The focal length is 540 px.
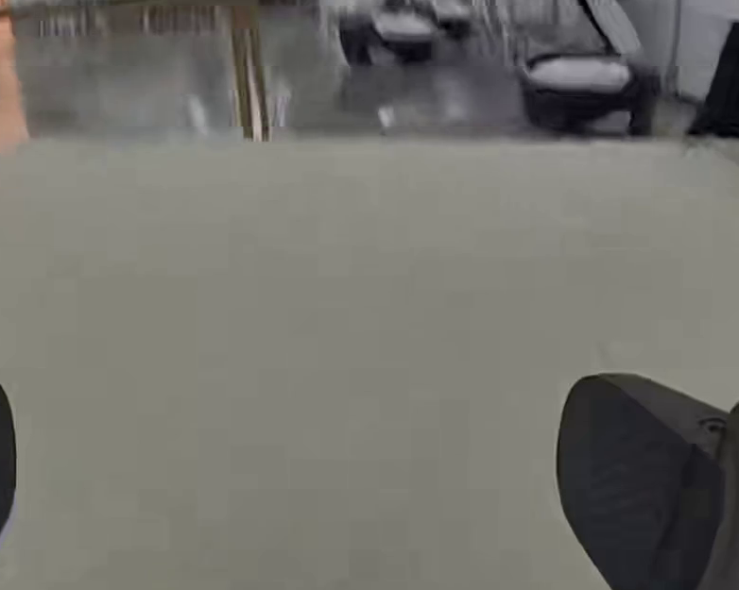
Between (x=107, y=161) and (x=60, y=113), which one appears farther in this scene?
(x=60, y=113)

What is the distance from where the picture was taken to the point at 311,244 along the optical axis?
0.706 metres

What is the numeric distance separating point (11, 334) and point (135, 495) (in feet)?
0.878

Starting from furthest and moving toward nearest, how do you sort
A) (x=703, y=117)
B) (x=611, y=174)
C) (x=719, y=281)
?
(x=703, y=117) > (x=611, y=174) > (x=719, y=281)

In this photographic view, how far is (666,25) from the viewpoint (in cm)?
302.9

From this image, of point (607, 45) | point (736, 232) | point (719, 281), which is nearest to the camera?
point (719, 281)

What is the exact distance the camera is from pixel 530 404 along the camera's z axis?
0.473 meters

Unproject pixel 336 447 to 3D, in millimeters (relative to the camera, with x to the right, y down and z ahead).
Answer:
(-23, 126, 434)

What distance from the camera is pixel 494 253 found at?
0.694 meters

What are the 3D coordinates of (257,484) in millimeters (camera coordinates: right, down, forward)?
(-79, 149, 398)

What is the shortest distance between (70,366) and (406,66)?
3606 mm

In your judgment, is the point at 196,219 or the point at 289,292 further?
the point at 196,219

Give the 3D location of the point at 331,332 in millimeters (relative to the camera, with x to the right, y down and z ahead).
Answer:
(-38, 39, 557)

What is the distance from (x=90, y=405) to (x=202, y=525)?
166mm

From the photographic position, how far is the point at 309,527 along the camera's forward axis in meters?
0.370

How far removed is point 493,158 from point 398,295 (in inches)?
19.67

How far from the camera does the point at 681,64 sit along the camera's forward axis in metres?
2.970

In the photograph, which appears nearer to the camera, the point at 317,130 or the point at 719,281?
the point at 719,281

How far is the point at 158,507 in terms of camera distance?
1.215 ft

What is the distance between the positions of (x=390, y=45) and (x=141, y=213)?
316.5 centimetres

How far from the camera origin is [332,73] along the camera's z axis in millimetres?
3664

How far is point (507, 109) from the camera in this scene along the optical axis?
2.864 metres

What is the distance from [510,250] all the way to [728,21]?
2.944m
